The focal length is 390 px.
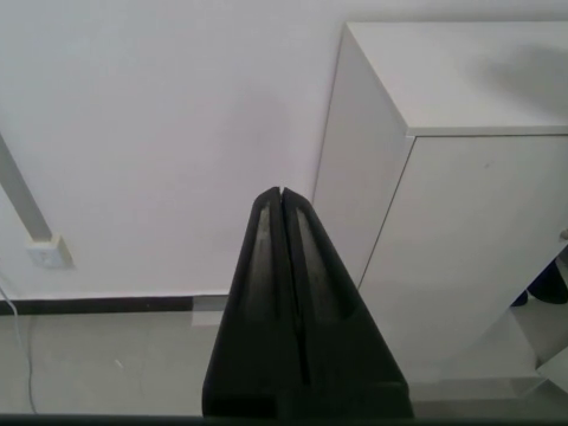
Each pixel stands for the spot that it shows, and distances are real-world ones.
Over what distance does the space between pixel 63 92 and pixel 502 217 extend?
2.092 ft

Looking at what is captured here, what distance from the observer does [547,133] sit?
38.8cm

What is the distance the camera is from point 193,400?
2.865 feet

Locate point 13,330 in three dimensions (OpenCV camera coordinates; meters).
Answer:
(-0.717, 0.313, 0.962)

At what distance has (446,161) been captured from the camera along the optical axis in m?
0.39

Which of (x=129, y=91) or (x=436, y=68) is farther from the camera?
(x=129, y=91)

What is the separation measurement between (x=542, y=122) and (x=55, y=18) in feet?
1.96

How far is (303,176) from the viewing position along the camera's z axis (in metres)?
0.76

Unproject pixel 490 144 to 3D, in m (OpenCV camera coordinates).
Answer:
(0.193, -0.064, 0.383)

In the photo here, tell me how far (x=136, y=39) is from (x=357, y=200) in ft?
1.27

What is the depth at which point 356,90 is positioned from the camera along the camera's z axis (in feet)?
1.68

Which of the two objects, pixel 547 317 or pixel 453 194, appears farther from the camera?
pixel 547 317

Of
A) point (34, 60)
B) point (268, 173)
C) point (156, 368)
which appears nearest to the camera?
point (34, 60)

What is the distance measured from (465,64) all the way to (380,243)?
0.728ft

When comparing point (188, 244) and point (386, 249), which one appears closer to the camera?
point (386, 249)

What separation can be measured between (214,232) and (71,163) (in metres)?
0.32

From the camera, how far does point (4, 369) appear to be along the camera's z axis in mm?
900

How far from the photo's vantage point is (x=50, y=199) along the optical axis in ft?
2.39

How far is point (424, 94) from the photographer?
406 mm

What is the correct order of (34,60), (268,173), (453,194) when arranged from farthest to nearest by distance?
(268,173)
(34,60)
(453,194)

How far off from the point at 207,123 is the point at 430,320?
1.597 feet

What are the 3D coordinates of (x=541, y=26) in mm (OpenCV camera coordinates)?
(353, -257, 570)

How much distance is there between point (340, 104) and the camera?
0.59m
